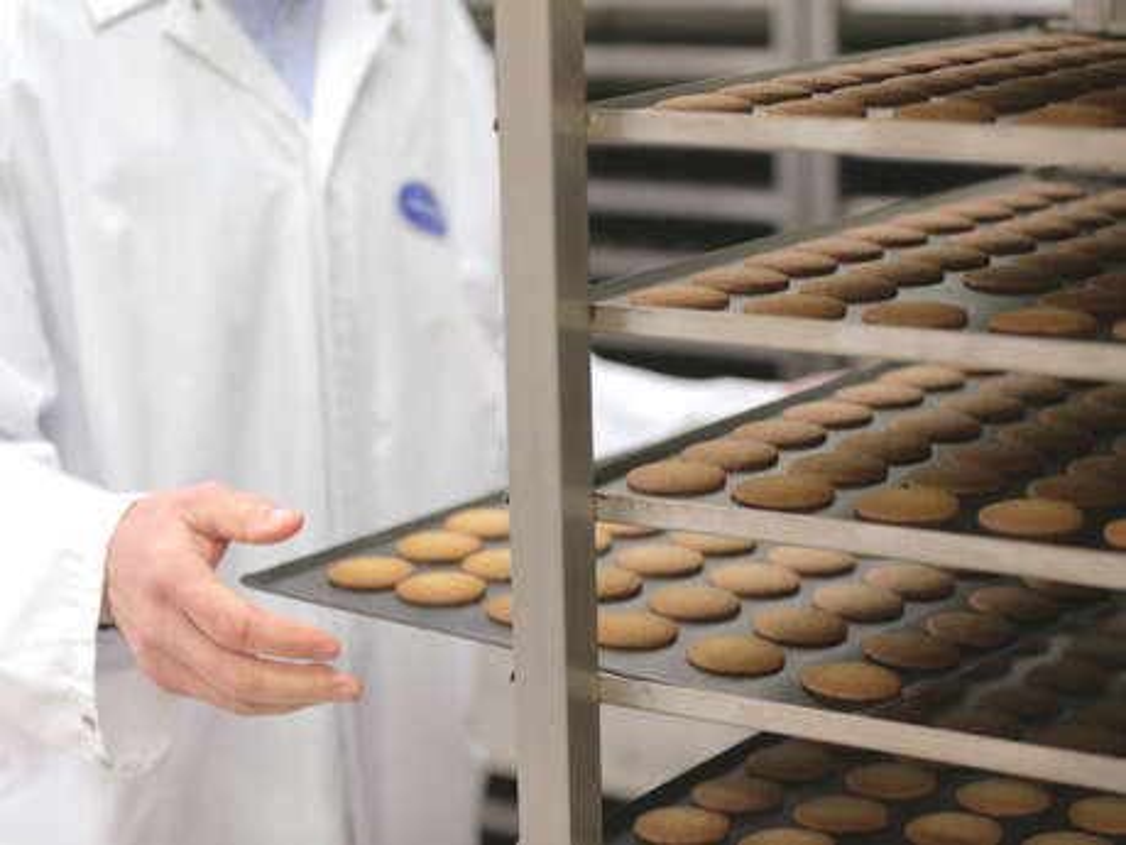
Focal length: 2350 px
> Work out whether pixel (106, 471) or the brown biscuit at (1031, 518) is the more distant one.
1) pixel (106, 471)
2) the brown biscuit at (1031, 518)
1
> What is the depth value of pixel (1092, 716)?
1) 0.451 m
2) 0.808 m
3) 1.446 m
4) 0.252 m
3
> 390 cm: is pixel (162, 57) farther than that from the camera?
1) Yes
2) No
2
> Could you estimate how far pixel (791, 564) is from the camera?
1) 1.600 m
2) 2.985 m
1
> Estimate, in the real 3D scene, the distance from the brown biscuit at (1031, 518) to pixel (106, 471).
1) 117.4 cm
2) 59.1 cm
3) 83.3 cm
3
